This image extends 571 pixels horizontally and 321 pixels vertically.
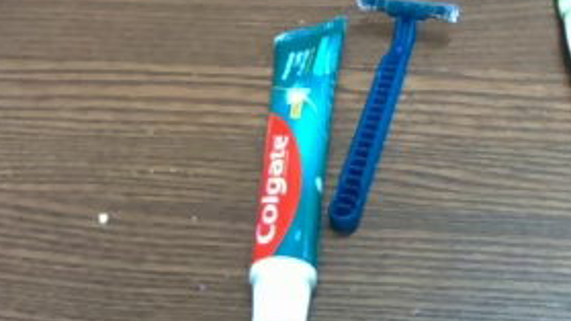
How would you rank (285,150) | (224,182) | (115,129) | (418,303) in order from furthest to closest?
(115,129) → (224,182) → (285,150) → (418,303)

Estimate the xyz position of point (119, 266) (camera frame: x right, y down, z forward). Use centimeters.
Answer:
(-5.5, 3.6, 24.2)

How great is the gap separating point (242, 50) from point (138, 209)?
0.086 metres

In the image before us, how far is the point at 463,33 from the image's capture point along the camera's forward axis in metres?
0.285

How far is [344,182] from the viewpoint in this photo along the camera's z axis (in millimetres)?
237

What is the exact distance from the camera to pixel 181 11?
0.320 meters

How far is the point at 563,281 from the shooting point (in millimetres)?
208

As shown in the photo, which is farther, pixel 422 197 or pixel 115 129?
pixel 115 129

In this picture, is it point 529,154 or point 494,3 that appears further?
point 494,3

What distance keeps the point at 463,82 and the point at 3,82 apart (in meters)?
0.194

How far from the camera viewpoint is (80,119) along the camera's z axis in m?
0.287

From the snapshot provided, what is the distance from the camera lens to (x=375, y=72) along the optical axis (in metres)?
0.279

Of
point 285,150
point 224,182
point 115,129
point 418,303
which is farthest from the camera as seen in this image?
point 115,129

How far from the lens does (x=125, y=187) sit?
26.2 cm

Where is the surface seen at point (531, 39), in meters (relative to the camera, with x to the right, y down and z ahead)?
(0.107, -0.053, 0.277)

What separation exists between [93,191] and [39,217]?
0.065 feet

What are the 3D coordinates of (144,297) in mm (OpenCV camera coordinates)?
(-45, 45, 233)

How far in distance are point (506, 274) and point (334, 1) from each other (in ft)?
0.515

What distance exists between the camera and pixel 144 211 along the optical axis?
25.4 cm

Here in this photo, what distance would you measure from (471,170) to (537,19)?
0.091m

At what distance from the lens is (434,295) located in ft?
0.701

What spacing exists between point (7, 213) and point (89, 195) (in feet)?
0.094

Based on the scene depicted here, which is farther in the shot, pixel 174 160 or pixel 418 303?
pixel 174 160
